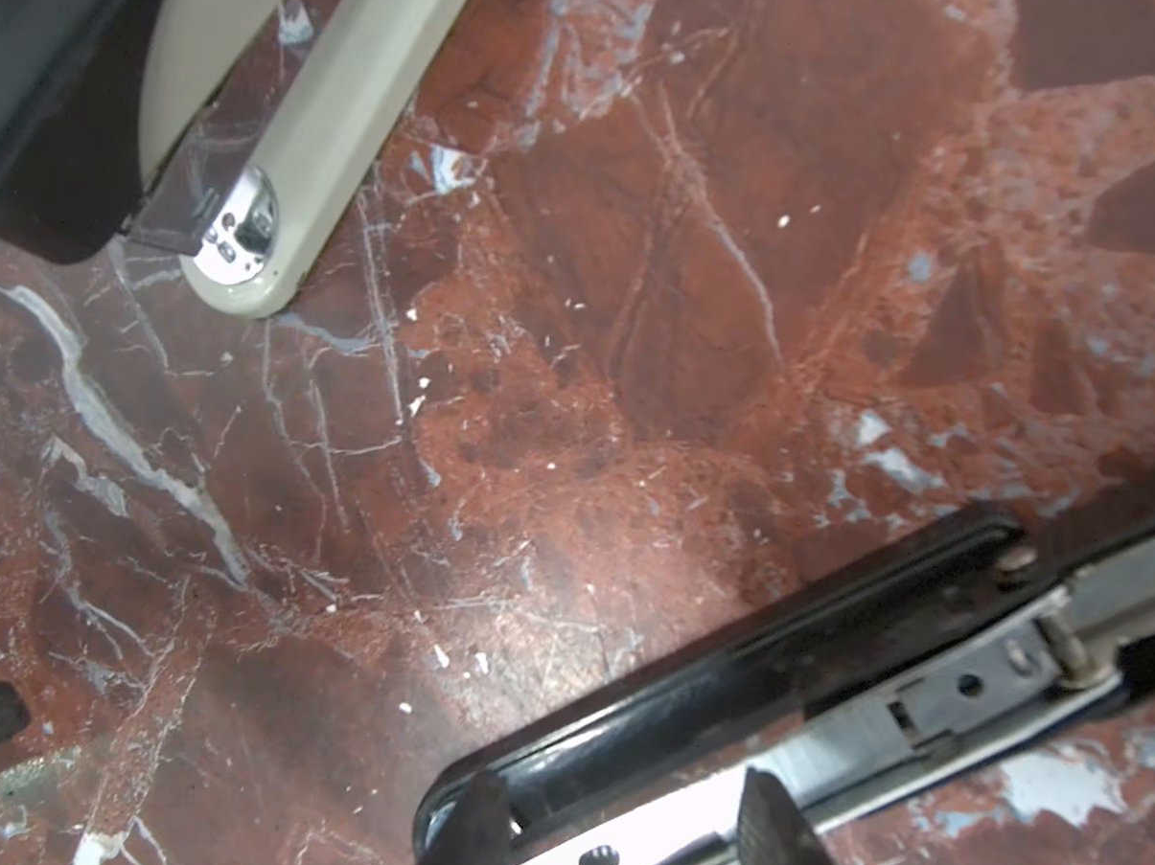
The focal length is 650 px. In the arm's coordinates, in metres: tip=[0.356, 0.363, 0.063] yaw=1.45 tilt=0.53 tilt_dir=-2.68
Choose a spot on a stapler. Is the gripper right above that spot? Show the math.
Stapler: pixel (93, 33)
Where the gripper would land: (675, 673)
Gap right in the picture ≈ -0.080 m
Gap up in the picture ≈ 0.109 m
Picture right, in the arm's axes = (cos(yaw), sin(yaw)) = (cos(1.45), sin(1.45)) = (0.121, 0.993)
Picture up, in the arm's axes = (-sin(yaw), cos(yaw)) = (-0.993, 0.121)
Move = gap right × picture right + gap up × picture up = -0.080 × (0.121, 0.993) + 0.109 × (-0.993, 0.121) = (-0.118, -0.066) m
Goal = tip + move = (0.356, 0.363) + (-0.118, -0.066) = (0.238, 0.297) m
Length of the move = √((-0.118)² + (-0.066)²) = 0.135 m
Lined up (within 0.02 m)? 0.135 ≥ 0.02, so no
